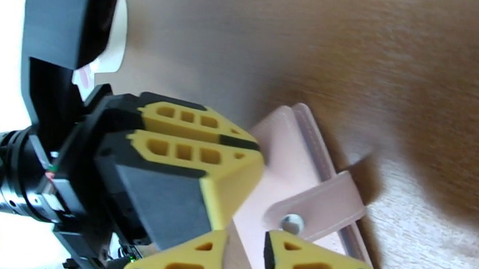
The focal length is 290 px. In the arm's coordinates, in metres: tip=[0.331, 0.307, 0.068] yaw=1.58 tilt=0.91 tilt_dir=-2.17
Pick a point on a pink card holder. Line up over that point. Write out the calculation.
Pink card holder: pixel (302, 170)
Spot straight below the gripper: (304, 213)
Offset right in the picture ≈ -0.021 m
Offset up in the picture ≈ 0.010 m
Picture right, in the arm's axes = (cos(yaw), sin(yaw)) = (cos(1.58), sin(1.58)) = (-0.009, 1.000)
Picture up, in the arm's axes = (-sin(yaw), cos(yaw)) = (-1.000, -0.009)
Move = offset right * picture right + offset up * picture up = -0.021 * (-0.009, 1.000) + 0.010 * (-1.000, -0.009) = (-0.010, -0.021) m
Goal = tip + move = (0.331, 0.307) + (-0.010, -0.021) = (0.321, 0.286) m
Distance to move = sqrt((-0.010)^2 + (-0.021)^2) = 0.023 m
Lined up before the move (within 0.02 m)? 0.023 >= 0.02, so no
